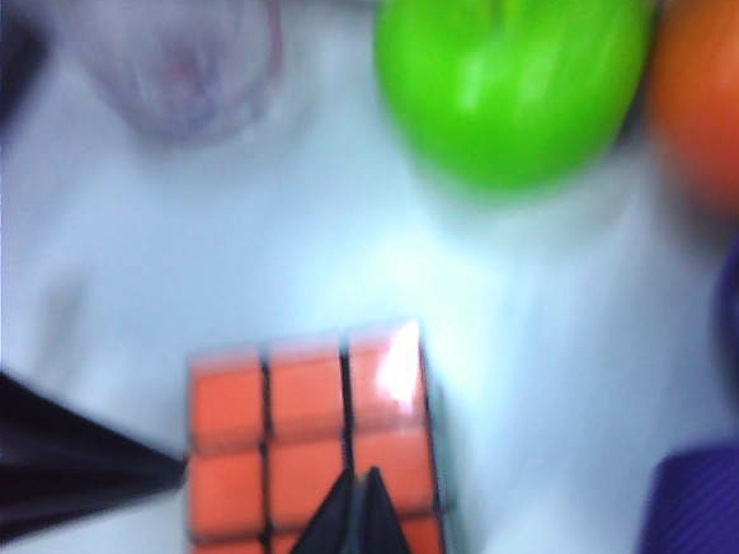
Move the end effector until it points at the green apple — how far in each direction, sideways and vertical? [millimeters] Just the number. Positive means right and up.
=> (33, 47)
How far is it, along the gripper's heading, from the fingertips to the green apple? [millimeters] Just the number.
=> 97
